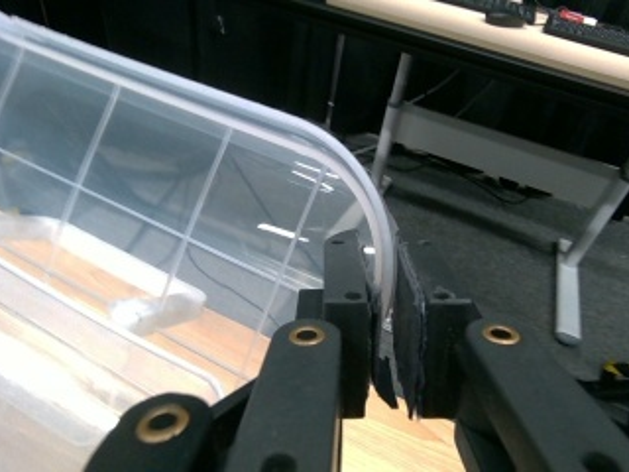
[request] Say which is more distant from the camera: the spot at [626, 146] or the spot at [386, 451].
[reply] the spot at [626, 146]
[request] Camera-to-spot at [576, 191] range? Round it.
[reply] 1.3 metres
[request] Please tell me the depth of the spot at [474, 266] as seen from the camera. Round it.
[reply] 1.4 metres
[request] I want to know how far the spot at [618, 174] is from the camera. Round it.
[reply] 1.2 metres
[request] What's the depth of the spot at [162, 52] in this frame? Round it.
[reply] 1.4 metres
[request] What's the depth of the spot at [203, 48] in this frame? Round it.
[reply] 1.4 metres
